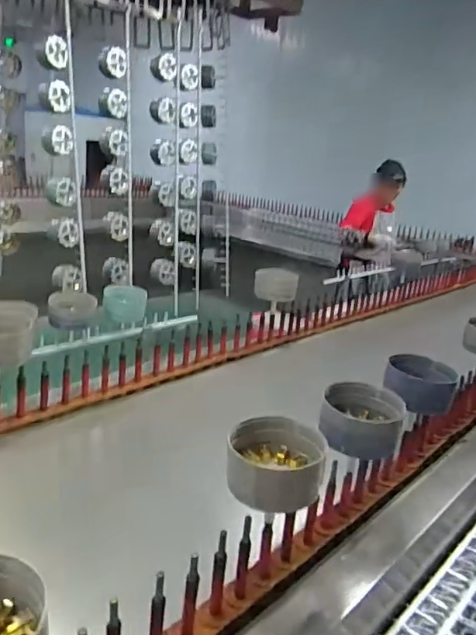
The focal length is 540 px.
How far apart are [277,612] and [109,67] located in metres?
2.460

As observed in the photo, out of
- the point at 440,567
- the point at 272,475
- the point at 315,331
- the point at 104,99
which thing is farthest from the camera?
the point at 104,99

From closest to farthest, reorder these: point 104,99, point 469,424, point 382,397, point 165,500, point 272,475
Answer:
point 272,475
point 382,397
point 165,500
point 469,424
point 104,99

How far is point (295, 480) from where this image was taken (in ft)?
2.370

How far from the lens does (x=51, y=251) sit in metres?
2.630

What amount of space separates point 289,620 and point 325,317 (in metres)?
1.369

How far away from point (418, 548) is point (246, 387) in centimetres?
51.4

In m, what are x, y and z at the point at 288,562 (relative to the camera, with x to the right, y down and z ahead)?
(0.079, 0.379, 0.844)

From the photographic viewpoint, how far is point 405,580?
1.021 m

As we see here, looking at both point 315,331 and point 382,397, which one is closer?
point 382,397

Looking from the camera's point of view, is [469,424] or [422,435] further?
[469,424]

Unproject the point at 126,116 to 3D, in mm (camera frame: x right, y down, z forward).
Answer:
(-554, -1004, 2663)

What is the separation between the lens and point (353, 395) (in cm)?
96.2

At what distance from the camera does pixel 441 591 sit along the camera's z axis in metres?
1.019

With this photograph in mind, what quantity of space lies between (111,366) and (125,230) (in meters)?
1.560

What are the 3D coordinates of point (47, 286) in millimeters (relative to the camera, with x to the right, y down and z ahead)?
(-906, -152, 2589)

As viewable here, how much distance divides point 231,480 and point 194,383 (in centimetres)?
57.0

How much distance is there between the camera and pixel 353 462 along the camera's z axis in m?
0.935

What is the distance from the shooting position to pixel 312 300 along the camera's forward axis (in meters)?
1.900

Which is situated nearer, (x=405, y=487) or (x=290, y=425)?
(x=290, y=425)

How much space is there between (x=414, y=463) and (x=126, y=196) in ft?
6.652

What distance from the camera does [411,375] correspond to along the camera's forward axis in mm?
1058

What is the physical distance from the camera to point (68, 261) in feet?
8.534
